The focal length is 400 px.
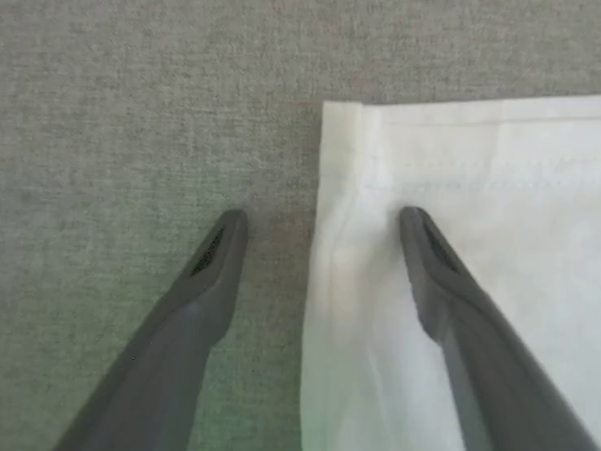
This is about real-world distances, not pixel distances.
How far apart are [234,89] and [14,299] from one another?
85 millimetres

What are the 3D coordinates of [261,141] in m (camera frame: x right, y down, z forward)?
(-0.011, -0.025, 0.114)

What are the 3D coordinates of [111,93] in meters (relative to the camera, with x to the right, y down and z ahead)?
(-0.055, -0.038, 0.112)

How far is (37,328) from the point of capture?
0.369 feet

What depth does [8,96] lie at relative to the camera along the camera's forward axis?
0.111m

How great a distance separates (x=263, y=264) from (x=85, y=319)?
53 millimetres

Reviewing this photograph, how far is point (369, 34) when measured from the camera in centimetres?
11.3

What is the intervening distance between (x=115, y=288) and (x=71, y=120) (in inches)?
1.94

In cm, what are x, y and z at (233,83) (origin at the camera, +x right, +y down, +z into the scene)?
(-2.0, -4.2, 11.4)

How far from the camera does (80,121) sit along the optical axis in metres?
0.112

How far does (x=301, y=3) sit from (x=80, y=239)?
94 mm

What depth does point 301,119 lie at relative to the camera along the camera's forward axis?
11.3 centimetres

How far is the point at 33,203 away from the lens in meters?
0.112

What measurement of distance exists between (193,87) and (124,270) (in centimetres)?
5.6

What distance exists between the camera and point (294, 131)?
4.49 inches

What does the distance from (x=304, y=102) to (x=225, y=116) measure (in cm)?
2.3

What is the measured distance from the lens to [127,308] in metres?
0.113

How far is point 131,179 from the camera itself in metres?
0.113
